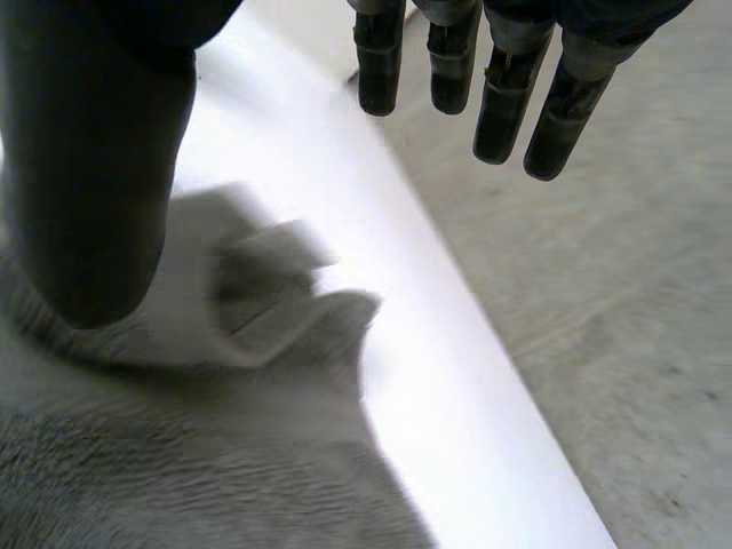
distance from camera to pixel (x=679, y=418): 47 cm.
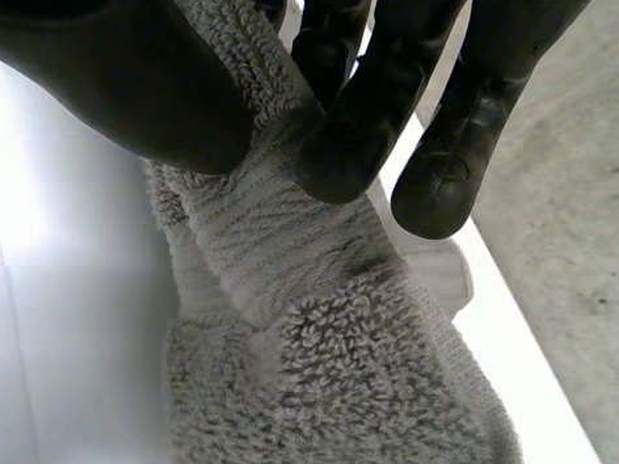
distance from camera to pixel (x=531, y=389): 52 cm.
